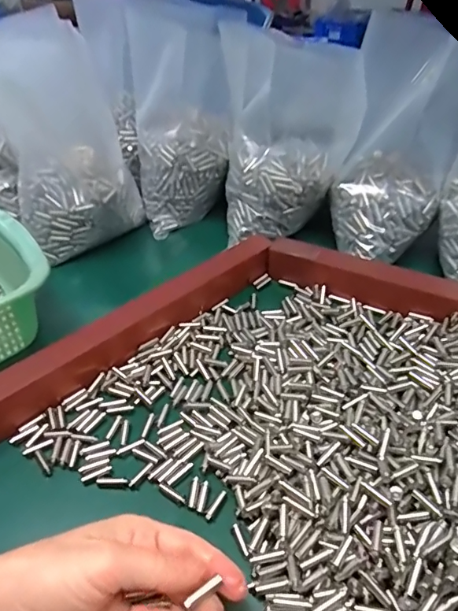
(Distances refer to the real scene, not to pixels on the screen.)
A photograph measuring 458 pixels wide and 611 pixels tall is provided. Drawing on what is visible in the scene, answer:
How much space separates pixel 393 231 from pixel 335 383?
0.18 metres

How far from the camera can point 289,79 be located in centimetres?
44.7

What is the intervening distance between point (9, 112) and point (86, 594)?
48.1 cm

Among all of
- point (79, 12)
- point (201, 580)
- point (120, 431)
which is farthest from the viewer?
point (79, 12)

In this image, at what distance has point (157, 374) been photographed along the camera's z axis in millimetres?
381

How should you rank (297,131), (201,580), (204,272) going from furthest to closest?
(297,131)
(204,272)
(201,580)

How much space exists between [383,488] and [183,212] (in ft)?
1.24

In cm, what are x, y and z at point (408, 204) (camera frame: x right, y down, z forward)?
(17.2, -9.7, 43.9)

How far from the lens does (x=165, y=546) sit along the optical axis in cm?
24.4

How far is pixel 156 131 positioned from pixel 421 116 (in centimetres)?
29.1

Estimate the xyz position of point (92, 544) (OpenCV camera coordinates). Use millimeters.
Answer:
(-64, 113, 216)

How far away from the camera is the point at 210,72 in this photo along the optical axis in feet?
1.72

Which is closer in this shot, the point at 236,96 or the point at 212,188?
the point at 236,96

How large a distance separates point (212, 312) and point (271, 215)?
0.14 meters

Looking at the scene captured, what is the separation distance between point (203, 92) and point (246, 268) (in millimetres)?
236

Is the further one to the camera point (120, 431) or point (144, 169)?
point (144, 169)

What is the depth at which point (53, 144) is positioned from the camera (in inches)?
21.25

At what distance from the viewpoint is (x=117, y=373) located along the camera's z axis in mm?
379

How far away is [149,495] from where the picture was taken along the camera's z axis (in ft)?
1.01

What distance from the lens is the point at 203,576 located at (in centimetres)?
23.1

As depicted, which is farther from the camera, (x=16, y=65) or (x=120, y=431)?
(x=16, y=65)

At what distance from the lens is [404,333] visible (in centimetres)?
39.8

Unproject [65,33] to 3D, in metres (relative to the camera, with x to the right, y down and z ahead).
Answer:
(-0.166, -0.277, 0.466)
